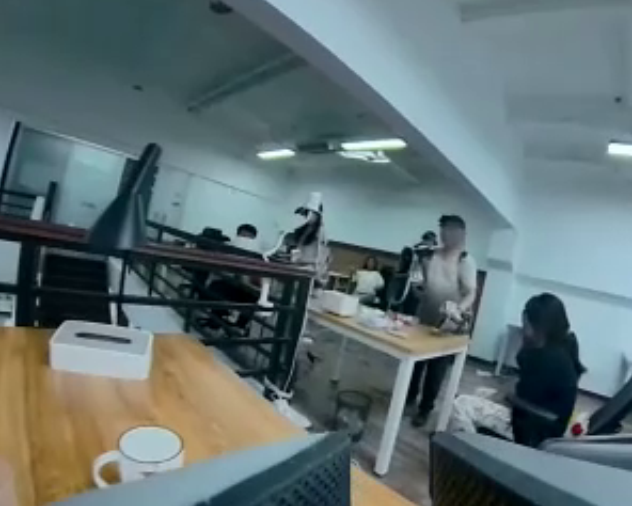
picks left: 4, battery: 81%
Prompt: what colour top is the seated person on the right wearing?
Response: black

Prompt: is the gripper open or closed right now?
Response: open

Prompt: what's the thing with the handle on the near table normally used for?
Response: It's normally used for drinking hot drinks like coffee or tea.

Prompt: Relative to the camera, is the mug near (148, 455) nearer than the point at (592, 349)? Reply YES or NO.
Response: YES

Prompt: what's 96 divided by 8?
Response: 12

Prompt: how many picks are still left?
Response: There are 4 picks left.

